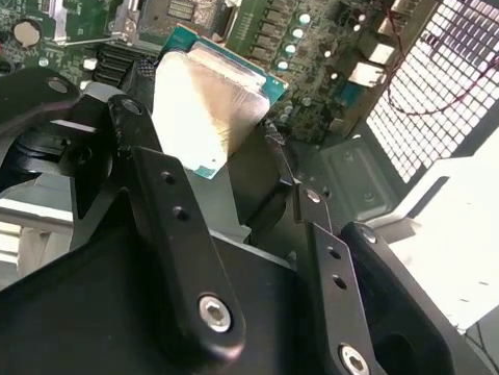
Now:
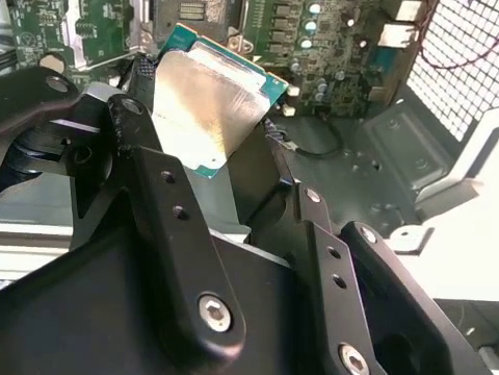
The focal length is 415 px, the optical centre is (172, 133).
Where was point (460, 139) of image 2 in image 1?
[406, 181]
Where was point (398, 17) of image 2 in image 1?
[371, 58]
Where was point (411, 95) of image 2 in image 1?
[368, 132]
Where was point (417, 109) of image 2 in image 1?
[372, 147]
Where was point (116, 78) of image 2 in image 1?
[93, 61]
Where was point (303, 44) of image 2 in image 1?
[279, 64]
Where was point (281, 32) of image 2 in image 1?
[261, 49]
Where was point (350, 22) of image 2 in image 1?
[327, 53]
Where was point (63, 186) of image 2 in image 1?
hidden
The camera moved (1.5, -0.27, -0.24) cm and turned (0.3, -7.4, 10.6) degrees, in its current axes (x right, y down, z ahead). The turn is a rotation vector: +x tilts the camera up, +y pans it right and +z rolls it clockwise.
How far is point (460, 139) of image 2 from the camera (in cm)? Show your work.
Same point in image 1: (406, 181)
Lens distortion: small
With the camera's turn undone = (406, 181) rotated by (-0.3, 7.4, -10.6) degrees = (488, 135)
Parallax in x = 488 − 460 = 28 px
Pixels from centre = 488 − 172 = 316 px
Depth = (focal length × move right − pixels from centre × move ahead) / parallax = (415 × 1.5 − 316 × (-0.24)) / 28 = (622.5 − (-75.84)) / 28 = 698.34 / 28 = 24.9 cm
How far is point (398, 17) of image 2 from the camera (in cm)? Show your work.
Same point in image 1: (371, 58)
Lens distortion: small
With the camera's turn undone = (371, 58) rotated by (-0.3, 7.4, -10.6) degrees = (422, 12)
Parallax in x = 422 − 398 = 24 px
Pixels from centre = 422 − 172 = 250 px
Depth = (focal length × move right − pixels from centre × move ahead) / parallax = (415 × 1.5 − 250 × (-0.24)) / 24 = (622.5 − (-60)) / 24 = 682.5 / 24 = 28.4 cm
